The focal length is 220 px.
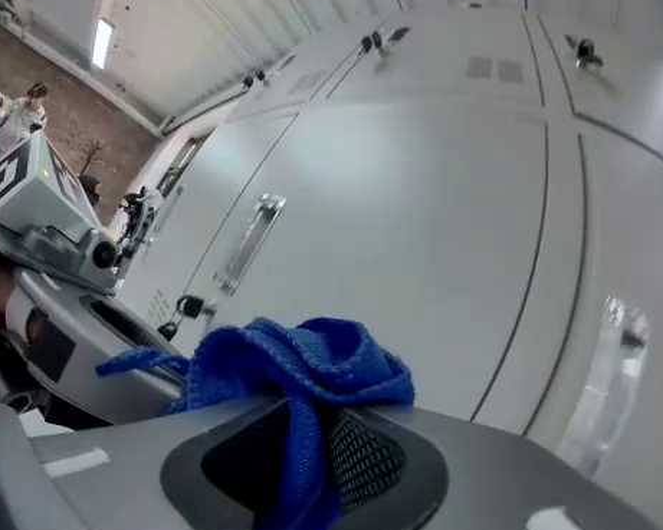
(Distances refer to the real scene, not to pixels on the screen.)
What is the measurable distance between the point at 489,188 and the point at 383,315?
11.8 cm

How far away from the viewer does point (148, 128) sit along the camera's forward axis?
2.85 m

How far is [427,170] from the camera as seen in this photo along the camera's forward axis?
0.16m

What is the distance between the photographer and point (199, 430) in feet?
0.16

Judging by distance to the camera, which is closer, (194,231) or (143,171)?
(194,231)

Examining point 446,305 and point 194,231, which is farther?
point 194,231

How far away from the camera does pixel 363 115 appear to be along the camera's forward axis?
0.22 metres

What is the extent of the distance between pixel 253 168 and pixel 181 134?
4016 mm

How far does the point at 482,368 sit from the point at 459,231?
0.276 feet

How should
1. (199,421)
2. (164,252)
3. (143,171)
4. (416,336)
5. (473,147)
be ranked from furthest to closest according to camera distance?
(143,171) > (164,252) > (473,147) > (416,336) > (199,421)

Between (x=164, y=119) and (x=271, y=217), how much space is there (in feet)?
15.98

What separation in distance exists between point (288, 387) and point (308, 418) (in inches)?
0.67

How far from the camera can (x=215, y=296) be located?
20.1 cm

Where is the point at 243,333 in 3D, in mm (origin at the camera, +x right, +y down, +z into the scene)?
(-40, 32, 91)

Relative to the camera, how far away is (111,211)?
2.87 m

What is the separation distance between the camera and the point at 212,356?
0.09m

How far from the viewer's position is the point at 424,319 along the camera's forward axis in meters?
0.12

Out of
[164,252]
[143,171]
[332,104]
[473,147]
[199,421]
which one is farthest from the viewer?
[143,171]

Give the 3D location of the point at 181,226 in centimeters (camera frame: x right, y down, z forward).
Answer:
(-23.7, -6.5, 29.8)

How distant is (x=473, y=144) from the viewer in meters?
0.15

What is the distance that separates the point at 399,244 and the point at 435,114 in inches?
5.80

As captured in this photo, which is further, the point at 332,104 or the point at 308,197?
the point at 332,104

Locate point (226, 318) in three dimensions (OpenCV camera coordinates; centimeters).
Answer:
(-9.7, 4.9, 18.3)
